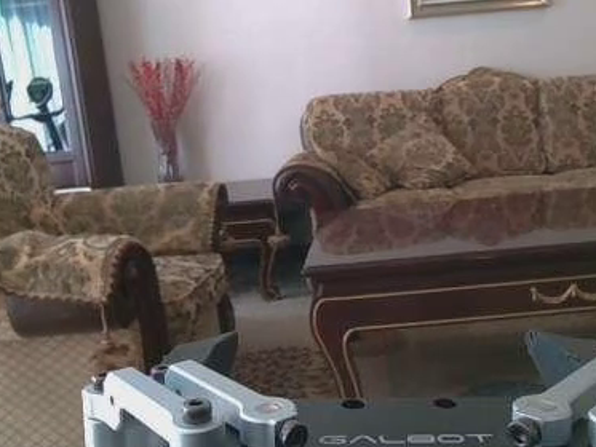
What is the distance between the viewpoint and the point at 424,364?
2185 millimetres

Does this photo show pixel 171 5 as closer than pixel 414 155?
No

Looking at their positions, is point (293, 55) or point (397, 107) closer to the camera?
point (397, 107)

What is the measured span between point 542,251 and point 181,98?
255.0 cm

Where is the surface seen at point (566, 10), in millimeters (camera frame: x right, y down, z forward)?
(1542, -1228, 3454)

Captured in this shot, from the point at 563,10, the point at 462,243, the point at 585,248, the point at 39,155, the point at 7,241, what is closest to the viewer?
the point at 7,241

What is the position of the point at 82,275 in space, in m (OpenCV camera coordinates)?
(-0.469, 0.113, 1.425)

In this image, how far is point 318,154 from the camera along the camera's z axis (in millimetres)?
3081

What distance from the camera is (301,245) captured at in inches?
128.68

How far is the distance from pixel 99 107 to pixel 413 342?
2.261 meters

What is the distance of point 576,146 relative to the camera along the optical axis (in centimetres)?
324.7

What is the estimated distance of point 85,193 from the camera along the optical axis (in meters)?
2.422

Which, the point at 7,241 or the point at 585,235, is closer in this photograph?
the point at 7,241

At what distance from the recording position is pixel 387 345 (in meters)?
2.385

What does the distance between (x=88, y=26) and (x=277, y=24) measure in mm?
1036

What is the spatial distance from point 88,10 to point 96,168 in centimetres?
88.4

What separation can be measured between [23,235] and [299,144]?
236.6cm

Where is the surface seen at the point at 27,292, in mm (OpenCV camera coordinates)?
(-581, 149, 1418)

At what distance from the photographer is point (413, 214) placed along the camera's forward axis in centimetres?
225.9

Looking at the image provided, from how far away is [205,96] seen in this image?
3.732 m

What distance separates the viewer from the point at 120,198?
239.4 centimetres

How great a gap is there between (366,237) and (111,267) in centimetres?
84.0

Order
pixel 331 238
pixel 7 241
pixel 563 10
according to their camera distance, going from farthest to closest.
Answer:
1. pixel 563 10
2. pixel 331 238
3. pixel 7 241
